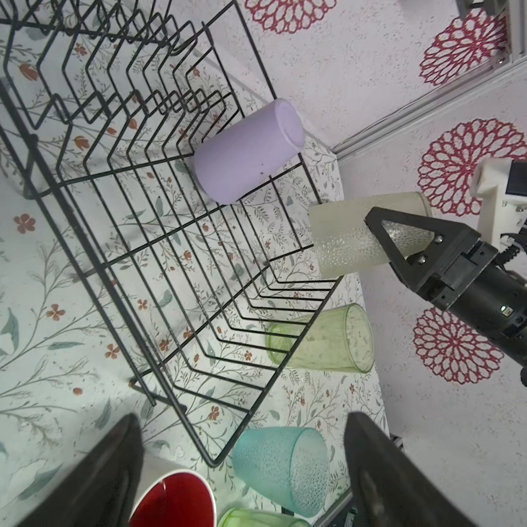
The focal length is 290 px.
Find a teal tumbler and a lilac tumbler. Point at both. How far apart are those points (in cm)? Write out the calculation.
Teal tumbler: at (279, 456), depth ≈ 31.1 cm
Lilac tumbler: at (244, 154), depth ≈ 35.2 cm
Gap across the image ≈ 31.4 cm
Depth gap = 35.2 - 31.1 = 4.1 cm
Straight-line distance = √(gap across the image² + depth gap²) = √(31.4² + 4.1²) = 31.7 cm
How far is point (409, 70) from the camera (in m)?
0.648
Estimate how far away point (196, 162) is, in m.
0.392
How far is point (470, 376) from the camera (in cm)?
64.7
